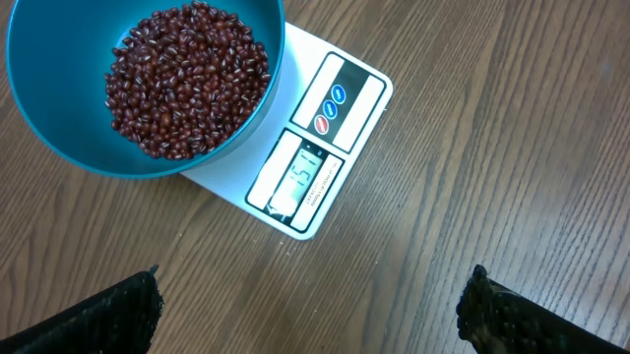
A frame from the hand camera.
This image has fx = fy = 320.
The teal bowl at x=64, y=33 would fall on which page of a book spread, left or right, if the image is printed mirrored?
A) left B) right
Answer: B
Using clock directions with 12 straight ahead, is the teal bowl at x=64, y=33 nearer 9 o'clock or 3 o'clock for someone in front of the camera facing it?
A) 9 o'clock B) 3 o'clock
Answer: B
